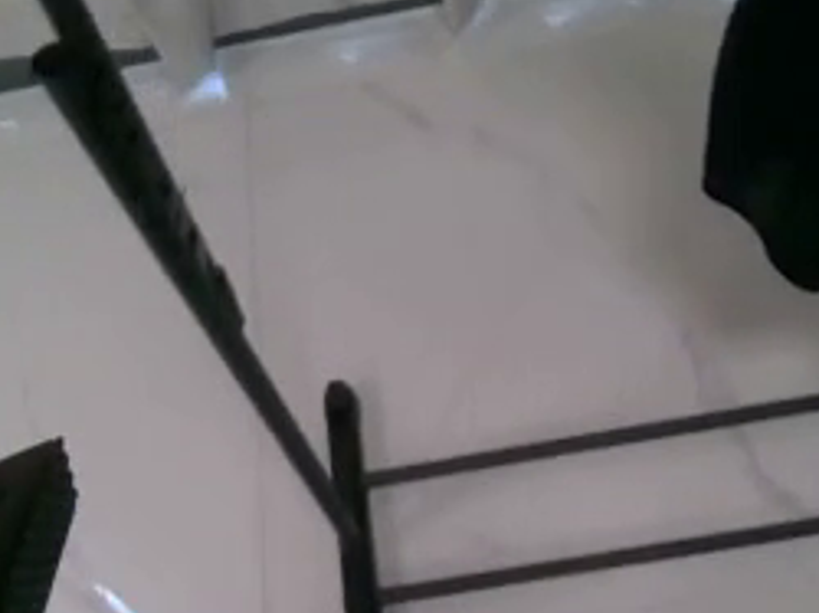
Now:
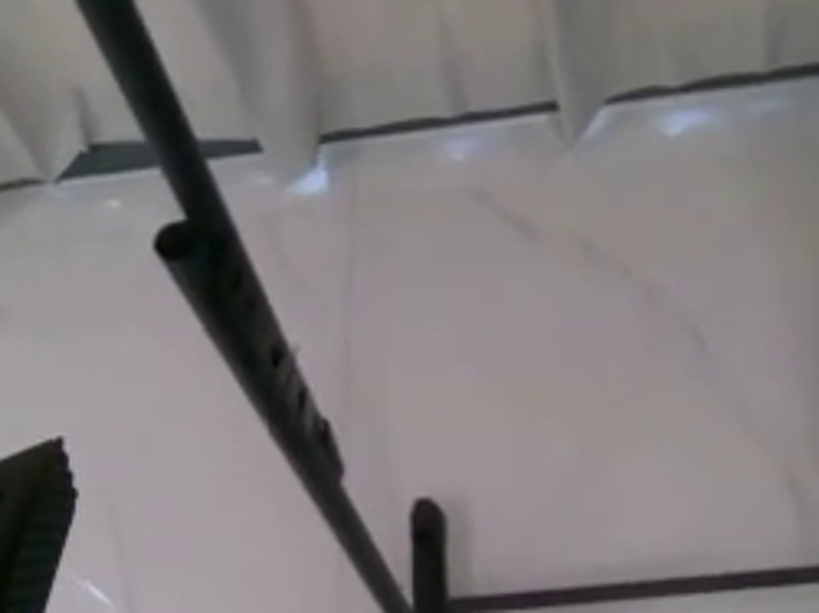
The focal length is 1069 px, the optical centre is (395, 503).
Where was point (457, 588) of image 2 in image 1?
[373, 462]
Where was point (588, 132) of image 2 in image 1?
[473, 23]
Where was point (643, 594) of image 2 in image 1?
[551, 454]
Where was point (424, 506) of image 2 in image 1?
[337, 387]
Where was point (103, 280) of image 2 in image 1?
[3, 199]
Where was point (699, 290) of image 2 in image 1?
[588, 165]
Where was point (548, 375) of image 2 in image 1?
[448, 257]
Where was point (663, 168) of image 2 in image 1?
[547, 52]
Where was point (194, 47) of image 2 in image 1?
out of view
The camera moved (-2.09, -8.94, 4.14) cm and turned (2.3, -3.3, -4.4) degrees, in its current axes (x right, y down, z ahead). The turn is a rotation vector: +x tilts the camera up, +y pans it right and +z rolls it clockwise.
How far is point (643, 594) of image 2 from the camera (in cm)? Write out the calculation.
Match in image 1: (551, 454)
Lens distortion: small
With the camera's turn undone = (551, 454) rotated by (-2.3, 3.3, 4.4) degrees = (616, 511)
Disparity in y = 511 - 594 = -83 px
Pixels from centre = 511 - 503 = 8 px
Depth = (focal length × move down - pixels from centre × move ahead) / disparity = (1069 × (-8.94) - 8 × 4.14) / (-83) = (-9556.86 - 33.12) / (-83) = -9589.98 / (-83) = 115.5 cm
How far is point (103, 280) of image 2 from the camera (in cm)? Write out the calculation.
Match in image 1: (3, 199)
Lens distortion: small
With the camera's turn undone = (3, 199) rotated by (-2.3, 3.3, 4.4) degrees = (97, 224)
Disparity in y = 224 - 280 = -56 px
Pixels from centre = 224 - 503 = -279 px
Depth = (focal length × move down - pixels from centre × move ahead) / disparity = (1069 × (-8.94) - (-279) × 4.14) / (-56) = (-9556.86 - (-1155.06)) / (-56) = -8401.8 / (-56) = 150.0 cm
